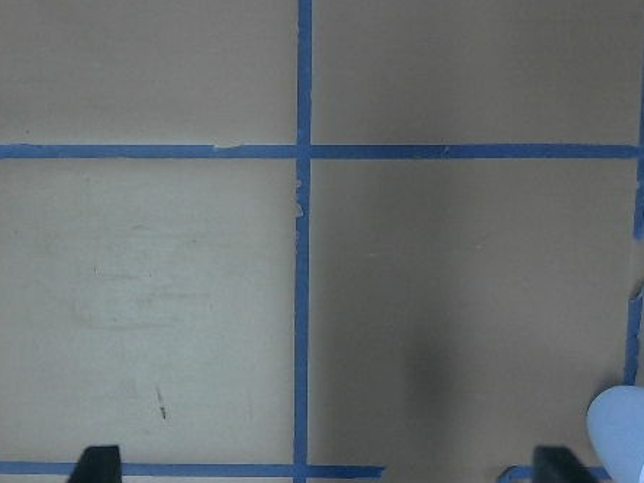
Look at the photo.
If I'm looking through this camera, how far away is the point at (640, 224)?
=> 49.6 cm
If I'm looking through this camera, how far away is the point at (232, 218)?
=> 48.0 cm
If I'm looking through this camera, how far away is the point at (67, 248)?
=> 47.6 cm
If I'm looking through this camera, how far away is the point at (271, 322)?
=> 49.2 cm
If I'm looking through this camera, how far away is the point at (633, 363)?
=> 50.9 cm
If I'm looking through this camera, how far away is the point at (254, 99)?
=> 46.9 cm
